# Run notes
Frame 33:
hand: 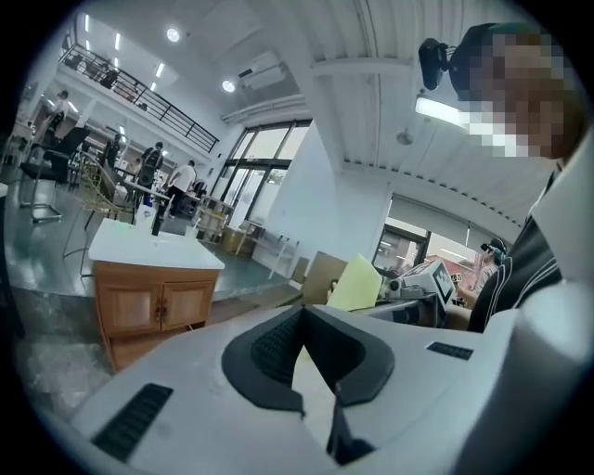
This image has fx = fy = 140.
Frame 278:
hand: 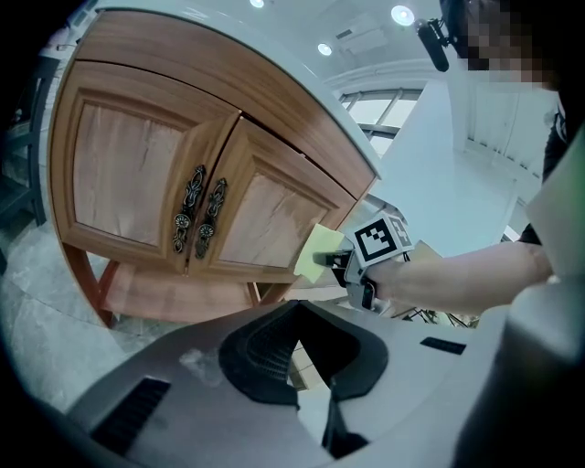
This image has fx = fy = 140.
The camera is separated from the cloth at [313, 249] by 0.32 meters.
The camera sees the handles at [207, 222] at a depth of 0.18 meters.
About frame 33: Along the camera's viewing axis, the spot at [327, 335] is 0.07 meters out.
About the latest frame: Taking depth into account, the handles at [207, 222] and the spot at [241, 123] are 0.14 meters apart.
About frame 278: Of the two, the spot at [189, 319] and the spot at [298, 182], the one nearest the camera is the spot at [298, 182].
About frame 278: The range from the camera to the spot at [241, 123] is 0.13 meters.
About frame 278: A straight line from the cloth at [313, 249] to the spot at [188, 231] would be 0.25 meters long.
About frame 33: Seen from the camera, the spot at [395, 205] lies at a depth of 2.35 meters.
